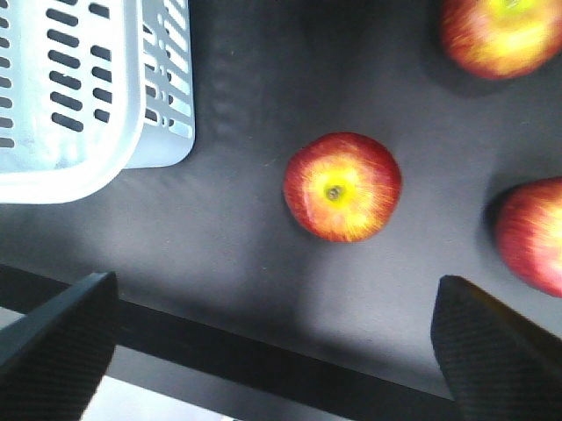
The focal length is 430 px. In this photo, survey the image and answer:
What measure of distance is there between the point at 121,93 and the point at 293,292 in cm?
20.4

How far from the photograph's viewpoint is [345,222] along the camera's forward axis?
0.263 metres

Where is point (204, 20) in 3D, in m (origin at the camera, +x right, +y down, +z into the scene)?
(-0.072, -0.144, 0.353)

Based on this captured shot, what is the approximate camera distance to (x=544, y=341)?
0.086m

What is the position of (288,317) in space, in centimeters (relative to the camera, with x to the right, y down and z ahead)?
(-0.3, 9.5, 34.4)

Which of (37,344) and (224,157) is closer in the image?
(37,344)

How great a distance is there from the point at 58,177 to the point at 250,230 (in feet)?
0.529

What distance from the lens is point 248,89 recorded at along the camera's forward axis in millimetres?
348

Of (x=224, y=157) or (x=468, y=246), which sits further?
(x=224, y=157)

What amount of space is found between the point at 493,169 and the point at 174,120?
0.749 ft

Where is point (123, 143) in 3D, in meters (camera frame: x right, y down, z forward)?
(-0.080, -0.026, 0.204)

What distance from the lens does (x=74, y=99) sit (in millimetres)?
365

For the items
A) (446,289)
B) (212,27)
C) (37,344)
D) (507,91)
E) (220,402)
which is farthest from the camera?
(212,27)

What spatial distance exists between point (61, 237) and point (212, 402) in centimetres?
20.3

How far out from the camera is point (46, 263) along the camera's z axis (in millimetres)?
382

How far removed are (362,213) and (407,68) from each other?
0.134 meters

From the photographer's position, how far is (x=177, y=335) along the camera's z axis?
327mm

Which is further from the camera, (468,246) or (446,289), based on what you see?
(468,246)

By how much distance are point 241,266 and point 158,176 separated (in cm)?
10.2

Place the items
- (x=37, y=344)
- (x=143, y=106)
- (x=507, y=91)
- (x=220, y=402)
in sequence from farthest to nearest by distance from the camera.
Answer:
(x=507, y=91) → (x=220, y=402) → (x=143, y=106) → (x=37, y=344)

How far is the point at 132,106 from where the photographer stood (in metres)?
0.206

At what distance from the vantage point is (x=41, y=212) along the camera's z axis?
0.381 meters

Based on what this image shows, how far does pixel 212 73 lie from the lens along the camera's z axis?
0.352 m
